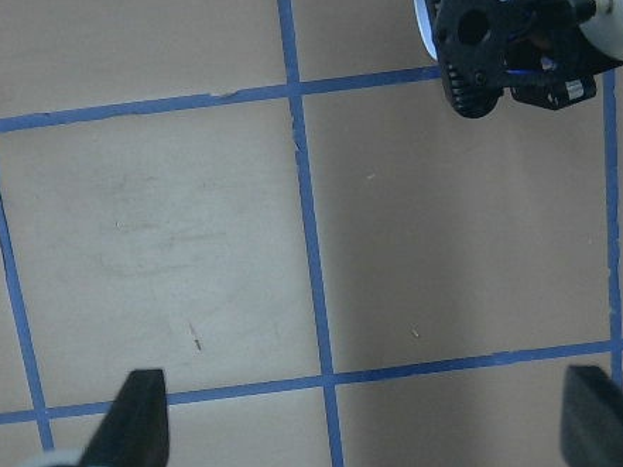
**Question:** Please give distance of point <386, 143> from point <221, 415>.
A. 9.5cm B. 26.3cm C. 15.8cm D. 43.7cm
**Answer:** B

**Question:** Who's farther from the camera here, point <167, 440> or point <221, 415>?
A. point <221, 415> B. point <167, 440>
**Answer:** A

**Question:** What's the camera depth reading for point <218, 0>?
A. 100.8cm B. 48.4cm C. 23.3cm D. 11.2cm
**Answer:** B

**Question:** Say the depth of point <448, 209>.
A. 105.2cm B. 52.0cm
**Answer:** B

**Question:** How far away does point <423, 405> sit from the point where this was shot?
A. 55.6cm B. 28.6cm
**Answer:** A

